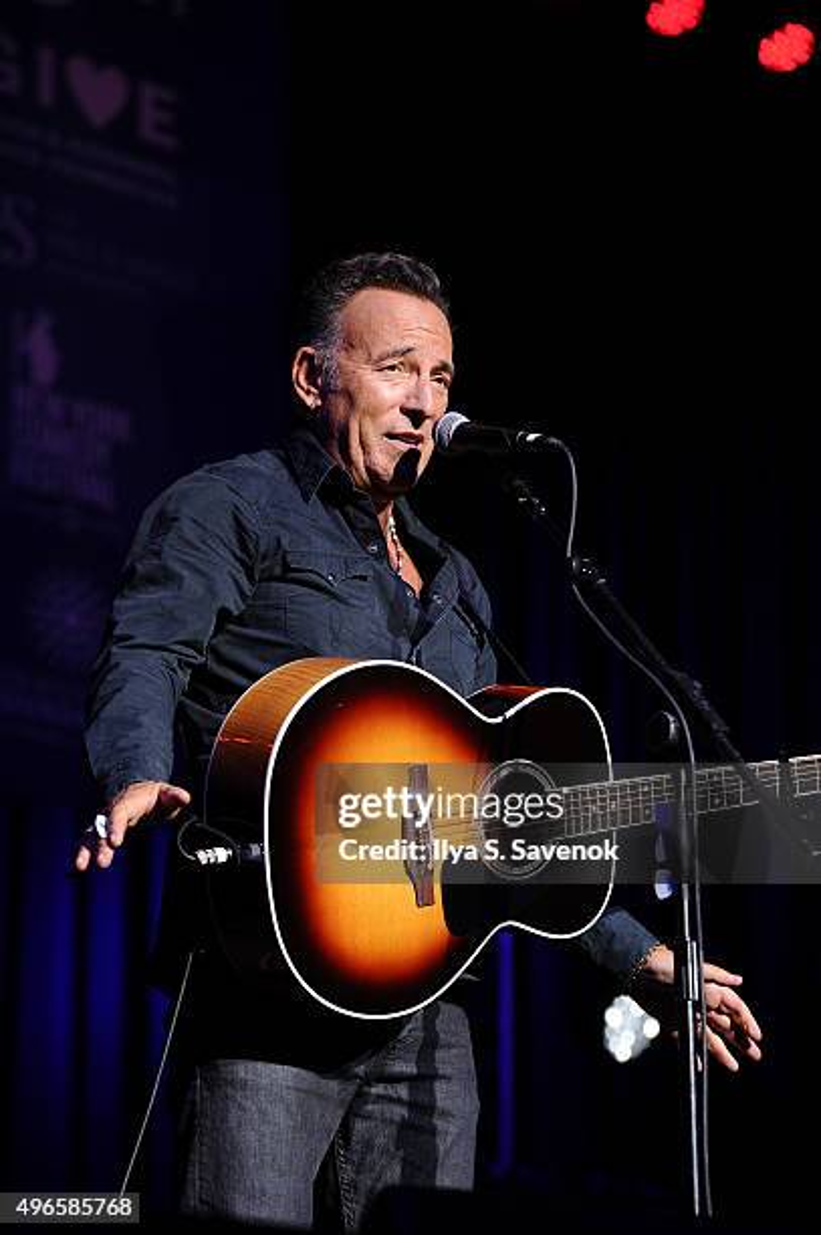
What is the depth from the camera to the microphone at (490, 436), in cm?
522.7
